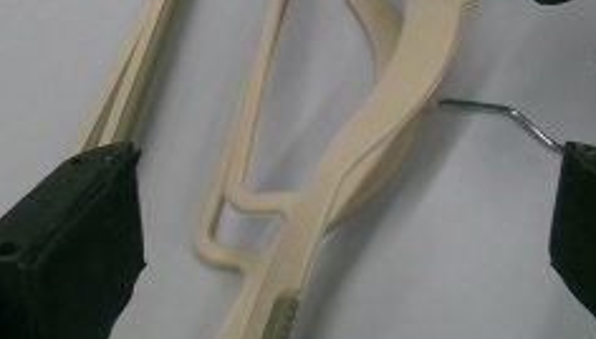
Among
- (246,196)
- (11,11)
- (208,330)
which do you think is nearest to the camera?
(208,330)

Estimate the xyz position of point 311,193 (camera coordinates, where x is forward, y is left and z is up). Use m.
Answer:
(0.180, -0.004, -0.008)

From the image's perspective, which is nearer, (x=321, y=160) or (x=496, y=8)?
(x=321, y=160)

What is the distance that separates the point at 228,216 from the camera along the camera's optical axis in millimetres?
191

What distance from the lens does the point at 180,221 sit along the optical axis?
0.19 metres

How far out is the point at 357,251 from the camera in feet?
0.60

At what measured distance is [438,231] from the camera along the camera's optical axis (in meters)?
0.18

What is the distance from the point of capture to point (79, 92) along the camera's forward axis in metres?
0.23

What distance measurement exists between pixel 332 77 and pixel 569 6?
0.11 m

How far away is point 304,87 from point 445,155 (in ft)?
0.20

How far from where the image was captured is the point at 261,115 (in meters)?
0.21

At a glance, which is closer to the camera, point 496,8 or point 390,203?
point 390,203

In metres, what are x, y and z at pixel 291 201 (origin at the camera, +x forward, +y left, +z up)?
(0.186, 0.002, -0.010)

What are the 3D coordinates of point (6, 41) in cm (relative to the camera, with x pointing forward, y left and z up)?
(24.5, 13.3, 5.8)

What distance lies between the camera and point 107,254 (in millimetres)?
84

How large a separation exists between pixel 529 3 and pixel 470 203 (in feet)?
0.34

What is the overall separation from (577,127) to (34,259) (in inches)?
7.54

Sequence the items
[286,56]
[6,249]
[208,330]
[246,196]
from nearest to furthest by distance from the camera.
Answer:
[6,249] → [208,330] → [246,196] → [286,56]

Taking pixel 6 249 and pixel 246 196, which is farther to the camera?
pixel 246 196

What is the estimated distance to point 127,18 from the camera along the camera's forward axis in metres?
0.25

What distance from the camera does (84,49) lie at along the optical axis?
0.24 m

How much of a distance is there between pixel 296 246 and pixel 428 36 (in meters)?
0.08

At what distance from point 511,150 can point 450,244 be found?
0.145 feet
